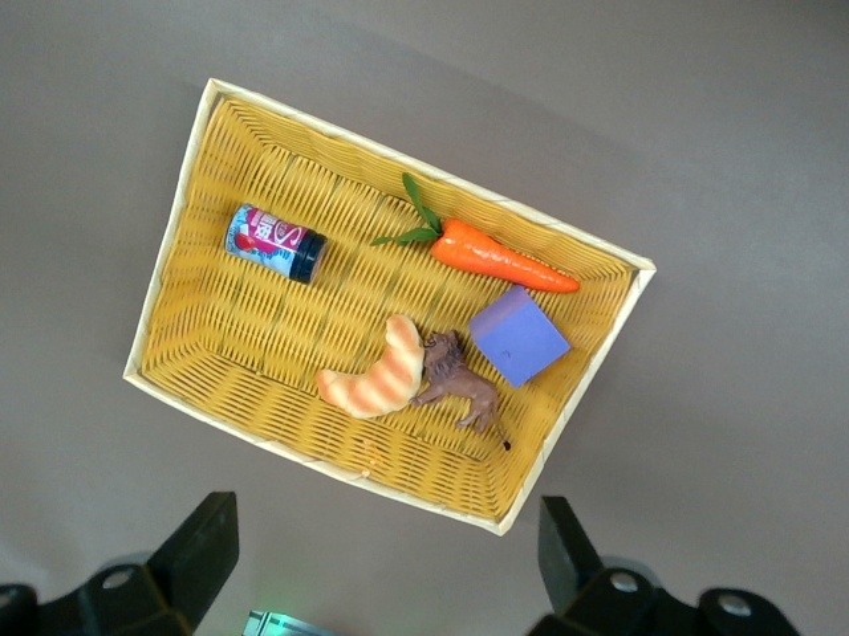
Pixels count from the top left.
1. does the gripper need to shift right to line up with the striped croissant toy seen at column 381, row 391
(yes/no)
no
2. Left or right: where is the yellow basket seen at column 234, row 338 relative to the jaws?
left
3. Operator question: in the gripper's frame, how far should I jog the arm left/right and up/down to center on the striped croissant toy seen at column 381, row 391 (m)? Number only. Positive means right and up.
[-0.030, -0.045]
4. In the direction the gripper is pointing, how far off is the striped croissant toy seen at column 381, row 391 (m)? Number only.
0.318
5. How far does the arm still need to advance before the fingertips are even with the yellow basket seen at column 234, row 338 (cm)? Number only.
35.2
